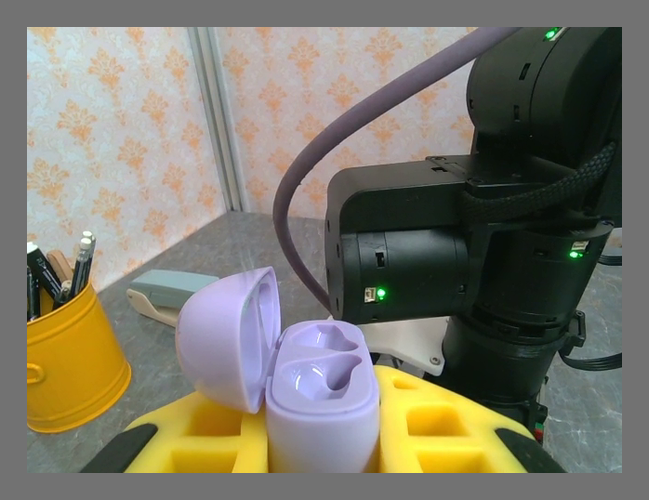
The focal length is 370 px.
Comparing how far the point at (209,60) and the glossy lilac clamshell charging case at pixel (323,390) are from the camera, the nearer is the glossy lilac clamshell charging case at pixel (323,390).
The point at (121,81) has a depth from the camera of 0.560 metres.
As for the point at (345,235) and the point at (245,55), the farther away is the point at (245,55).
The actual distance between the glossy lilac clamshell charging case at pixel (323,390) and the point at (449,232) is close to 0.102 metres.
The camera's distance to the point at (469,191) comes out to 0.139 metres.
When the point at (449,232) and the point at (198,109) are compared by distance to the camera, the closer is the point at (449,232).
